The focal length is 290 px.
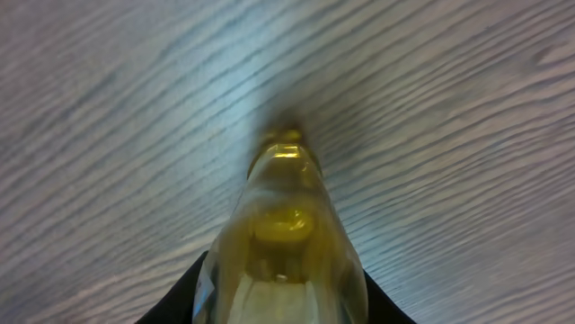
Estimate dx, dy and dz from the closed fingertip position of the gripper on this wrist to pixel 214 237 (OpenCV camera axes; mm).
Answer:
(-51, 20, 115)

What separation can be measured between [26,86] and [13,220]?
9.6 centimetres

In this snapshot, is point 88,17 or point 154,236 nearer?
point 88,17

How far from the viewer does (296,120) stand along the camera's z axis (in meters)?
0.191

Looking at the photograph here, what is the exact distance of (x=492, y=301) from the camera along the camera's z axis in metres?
0.227

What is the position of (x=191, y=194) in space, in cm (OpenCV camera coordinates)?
(-6.5, 2.4, 20.1)

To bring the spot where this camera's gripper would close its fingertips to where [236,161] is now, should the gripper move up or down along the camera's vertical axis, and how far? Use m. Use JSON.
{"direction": "up", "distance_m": 0.034}

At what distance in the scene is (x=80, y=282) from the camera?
21.6 cm

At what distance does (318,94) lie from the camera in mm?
188

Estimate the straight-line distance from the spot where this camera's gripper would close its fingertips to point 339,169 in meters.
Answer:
0.115

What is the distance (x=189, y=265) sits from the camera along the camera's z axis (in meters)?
0.214

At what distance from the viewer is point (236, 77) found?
18.4 cm

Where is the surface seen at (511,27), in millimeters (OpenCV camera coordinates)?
(142, -83, 180)

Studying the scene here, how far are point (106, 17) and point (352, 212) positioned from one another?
0.662 feet

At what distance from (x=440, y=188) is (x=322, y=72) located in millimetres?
116

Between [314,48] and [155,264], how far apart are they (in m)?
0.188

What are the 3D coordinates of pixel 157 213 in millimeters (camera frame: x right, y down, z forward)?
(-90, 37, 204)

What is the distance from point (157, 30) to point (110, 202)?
0.120 meters

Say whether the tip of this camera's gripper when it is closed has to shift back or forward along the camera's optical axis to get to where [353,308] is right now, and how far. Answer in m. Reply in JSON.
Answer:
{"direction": "back", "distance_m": 0.033}

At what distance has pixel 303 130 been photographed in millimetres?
193

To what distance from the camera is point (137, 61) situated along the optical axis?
0.592 feet

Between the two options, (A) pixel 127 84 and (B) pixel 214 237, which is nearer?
(A) pixel 127 84

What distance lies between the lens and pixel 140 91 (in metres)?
0.185

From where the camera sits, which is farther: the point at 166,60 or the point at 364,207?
the point at 364,207

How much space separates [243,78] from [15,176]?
0.556 feet
